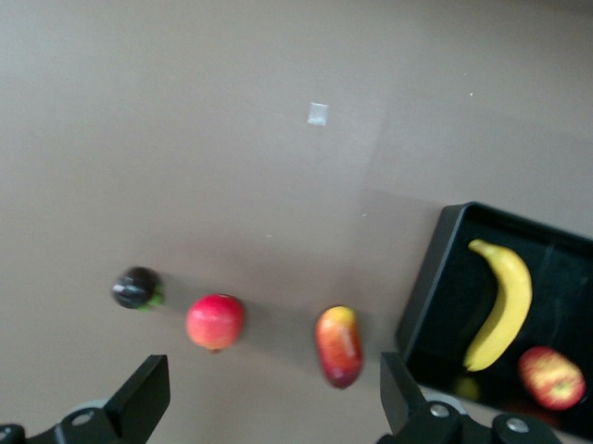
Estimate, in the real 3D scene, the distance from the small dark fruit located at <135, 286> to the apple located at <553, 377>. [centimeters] The small dark fruit located at <135, 286> and the apple located at <553, 377> are 58.9 centimeters apart.
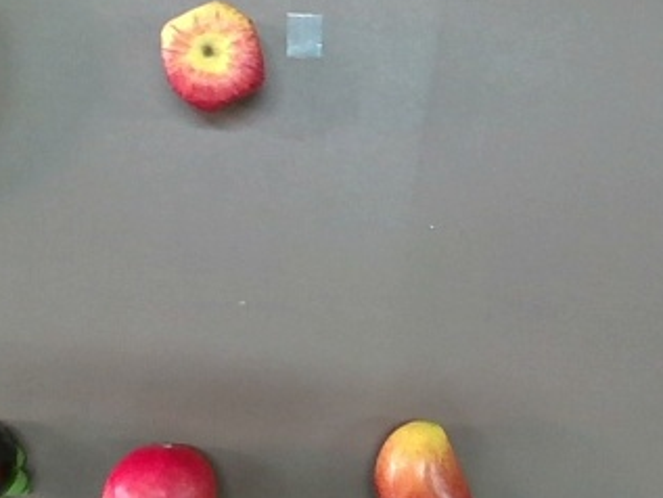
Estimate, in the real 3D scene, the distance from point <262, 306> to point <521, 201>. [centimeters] Point <262, 306> and point <521, 201> are 20.1 centimeters apart.
